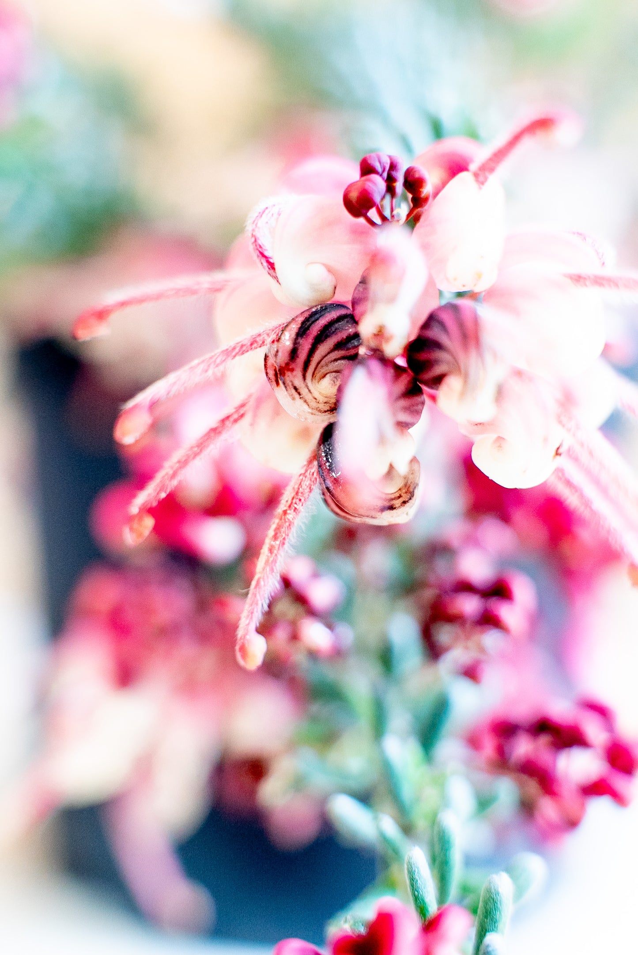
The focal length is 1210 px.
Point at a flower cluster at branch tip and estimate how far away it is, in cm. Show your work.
Pixel: (473, 595)
Edge pixels: (471, 677), (477, 524)
Size in pixels = √((477 − 471)² + (677 − 524)²) = 153 px
Physical size ≈ 1.4 cm
Distance = focal length × physical size / size in pixels = 1210 × 1.4 / 153 = 11.1 cm
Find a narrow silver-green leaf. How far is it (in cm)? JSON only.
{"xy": [446, 854], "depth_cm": 9.3}
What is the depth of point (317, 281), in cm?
8.1
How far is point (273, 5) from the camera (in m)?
0.151
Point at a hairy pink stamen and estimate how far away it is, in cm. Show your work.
Pixel: (273, 563)
Edge pixels: (241, 663), (313, 451)
Size in pixels = √((313 − 241)² + (663 − 451)²) = 224 px
Physical size ≈ 1.6 cm
Distance = focal length × physical size / size in pixels = 1210 × 1.6 / 224 = 8.6 cm
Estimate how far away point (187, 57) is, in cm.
15.3
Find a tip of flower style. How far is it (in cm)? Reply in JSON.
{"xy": [525, 130], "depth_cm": 8.6}
